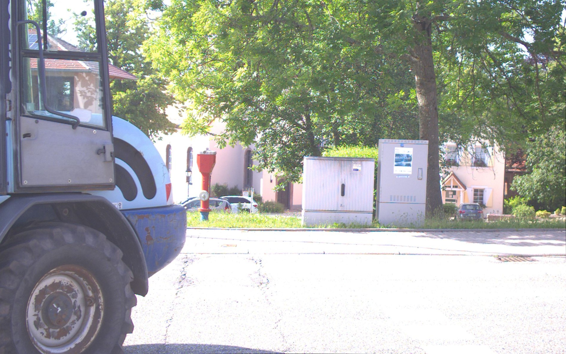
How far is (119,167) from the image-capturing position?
613cm

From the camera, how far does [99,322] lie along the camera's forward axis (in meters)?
6.14

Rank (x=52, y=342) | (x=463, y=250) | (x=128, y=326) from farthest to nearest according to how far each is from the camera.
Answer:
(x=463, y=250) → (x=128, y=326) → (x=52, y=342)

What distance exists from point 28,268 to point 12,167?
24.6 inches

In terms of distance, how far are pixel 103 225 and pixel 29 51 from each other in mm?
1230

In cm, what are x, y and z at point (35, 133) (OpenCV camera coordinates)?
(-144, -23, 593)

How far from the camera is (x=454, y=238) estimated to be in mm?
15270

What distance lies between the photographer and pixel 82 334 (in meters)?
6.07

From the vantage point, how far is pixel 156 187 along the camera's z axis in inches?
253

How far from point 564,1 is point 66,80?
594 inches

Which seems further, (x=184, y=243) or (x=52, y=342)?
(x=184, y=243)

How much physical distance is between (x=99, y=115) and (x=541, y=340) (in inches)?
161

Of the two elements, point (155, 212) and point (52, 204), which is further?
point (155, 212)

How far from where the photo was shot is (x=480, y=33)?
624 inches

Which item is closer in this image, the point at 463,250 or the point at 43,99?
the point at 43,99

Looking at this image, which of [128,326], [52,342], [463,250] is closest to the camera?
[52,342]

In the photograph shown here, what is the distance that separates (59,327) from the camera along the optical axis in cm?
598

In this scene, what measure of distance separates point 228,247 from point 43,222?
27.2ft

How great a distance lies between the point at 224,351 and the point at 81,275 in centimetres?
184

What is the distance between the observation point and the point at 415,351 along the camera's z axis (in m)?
7.62

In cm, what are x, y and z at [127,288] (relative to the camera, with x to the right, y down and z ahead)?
(-94, 70, 621)

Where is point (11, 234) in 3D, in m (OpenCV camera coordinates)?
(-1.54, 0.35, 5.76)

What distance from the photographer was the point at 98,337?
242 inches
